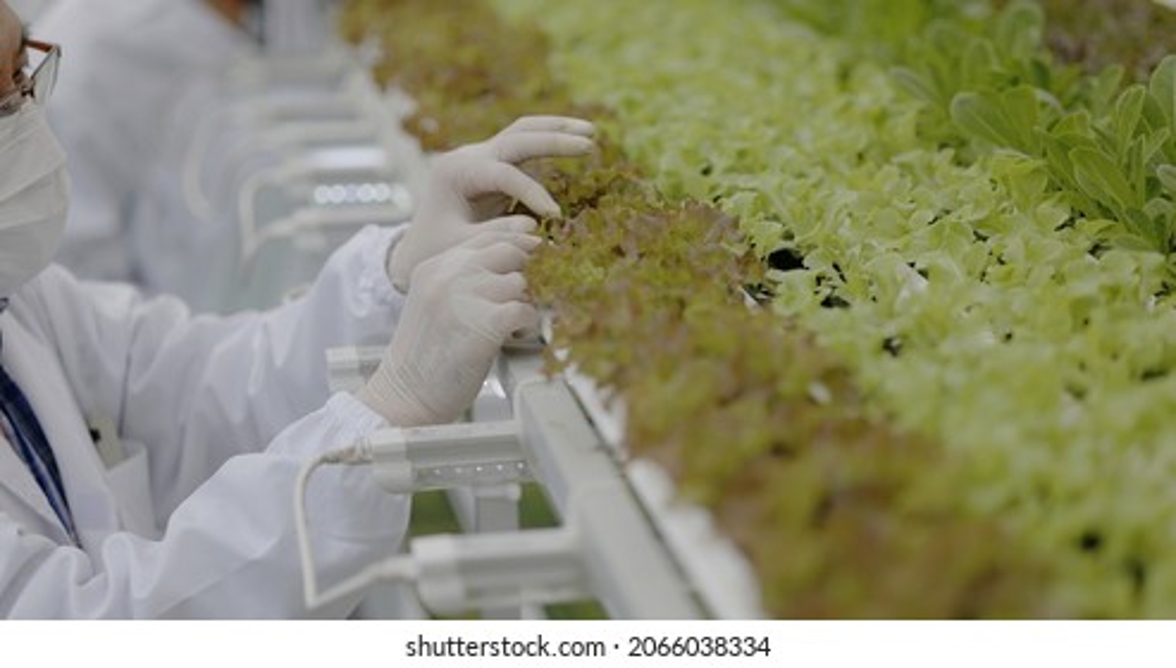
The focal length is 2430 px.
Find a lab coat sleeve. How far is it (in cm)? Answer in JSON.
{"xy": [218, 361], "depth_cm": 214.3}
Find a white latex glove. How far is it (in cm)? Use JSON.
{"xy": [485, 187], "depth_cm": 184.8}
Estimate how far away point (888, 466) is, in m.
1.347
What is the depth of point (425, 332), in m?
1.729
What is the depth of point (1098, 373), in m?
1.493
